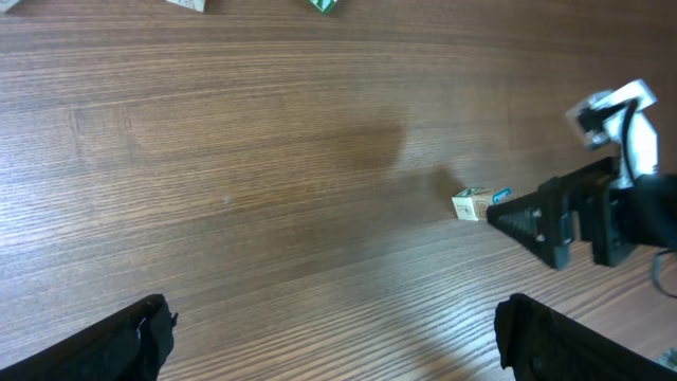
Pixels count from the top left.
camera-to-spot at [273, 61] distance (centimetres): 33.1
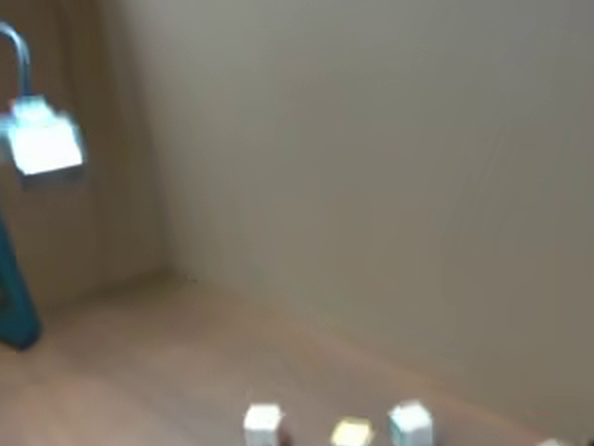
camera-to-spot at [239, 359] distance (centimetres): 81.8
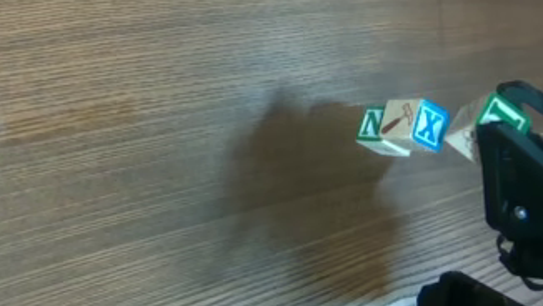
camera-to-spot at [493, 246] distance (centimetres): 53.5
